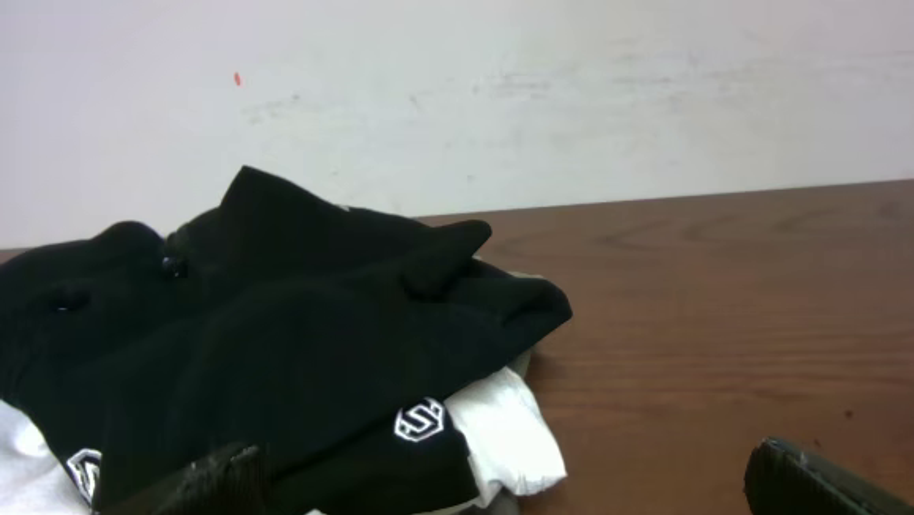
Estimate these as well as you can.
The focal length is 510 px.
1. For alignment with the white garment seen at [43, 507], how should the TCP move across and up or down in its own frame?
left: 16.5 centimeters, then down: 7.8 centimeters
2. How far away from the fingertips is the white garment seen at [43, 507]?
19.1 centimeters
